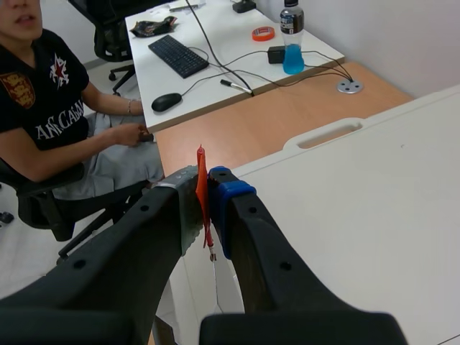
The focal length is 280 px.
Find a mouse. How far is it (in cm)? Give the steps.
Position in the image: (166, 103)
Endpoints: (152, 108), (180, 95)
Span in pixels = sqrt((180 - 152)^2 + (108 - 95)^2) = 31 px
Real span: about 10.1 cm
Distance = focal length * real span / span in pixels = 280 * 10.1 / 31 = 91.2 cm
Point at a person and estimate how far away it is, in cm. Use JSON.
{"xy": [58, 108], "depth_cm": 96.0}
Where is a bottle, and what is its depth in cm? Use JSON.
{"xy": [292, 37], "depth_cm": 83.6}
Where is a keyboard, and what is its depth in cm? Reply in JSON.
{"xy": [177, 54], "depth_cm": 112.7}
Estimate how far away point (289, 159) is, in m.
0.40
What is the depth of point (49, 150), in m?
0.89
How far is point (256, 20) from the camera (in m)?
1.24
